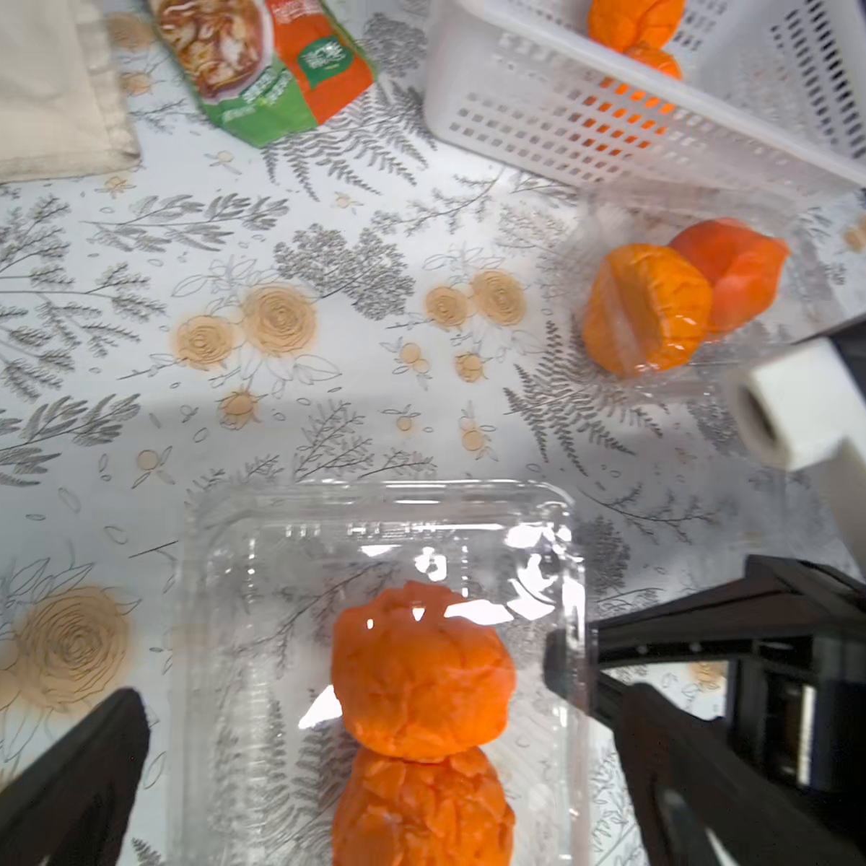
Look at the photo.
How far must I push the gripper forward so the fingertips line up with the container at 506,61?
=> ~27.1 cm
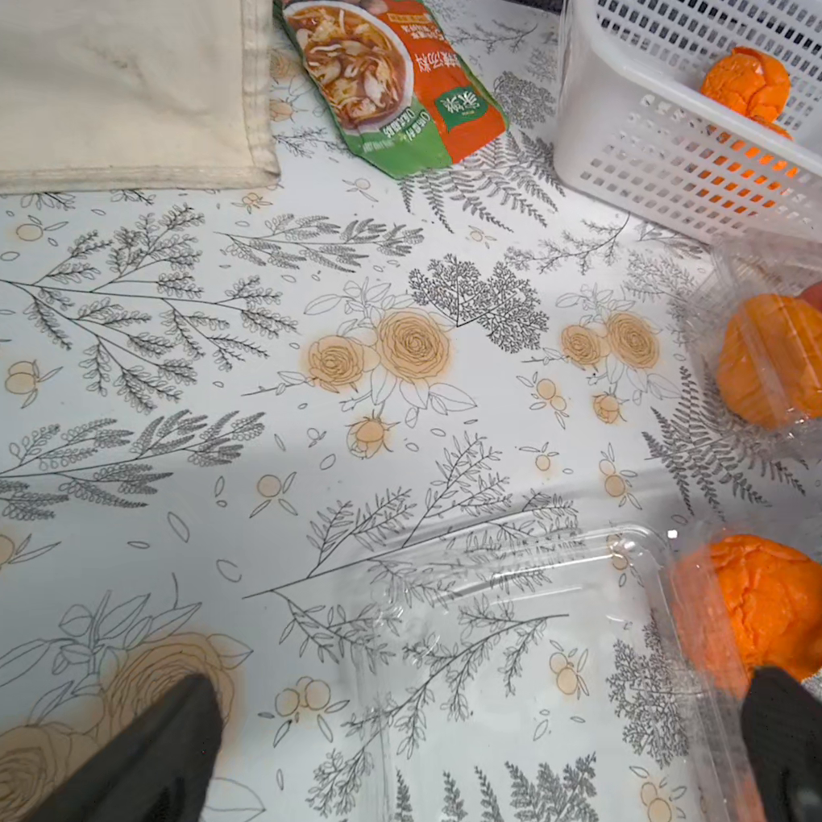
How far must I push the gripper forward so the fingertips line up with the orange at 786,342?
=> ~22.0 cm
